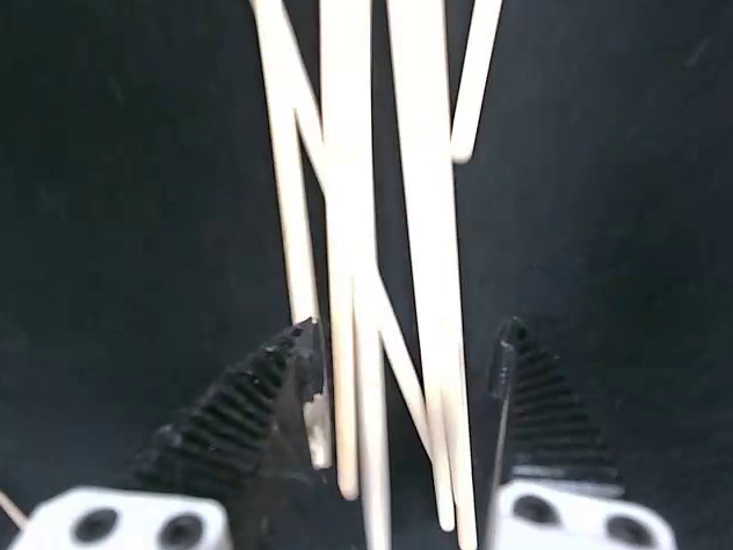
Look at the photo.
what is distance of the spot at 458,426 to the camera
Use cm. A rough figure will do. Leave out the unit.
15
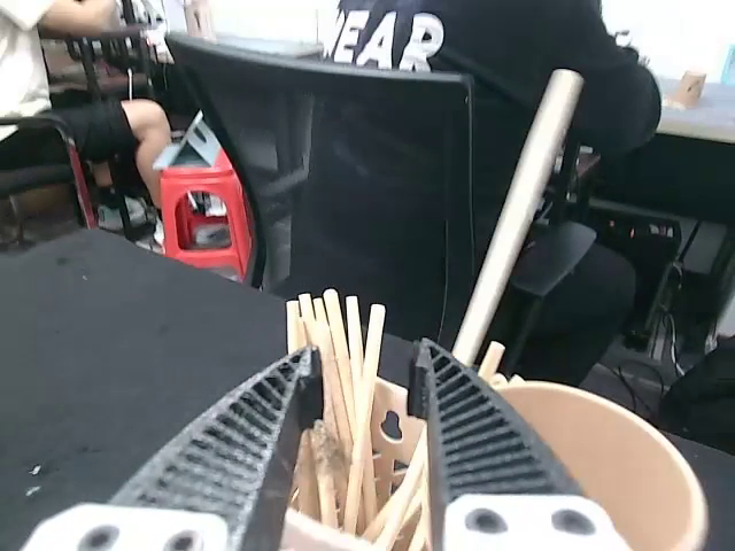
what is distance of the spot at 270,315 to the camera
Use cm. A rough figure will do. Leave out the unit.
52
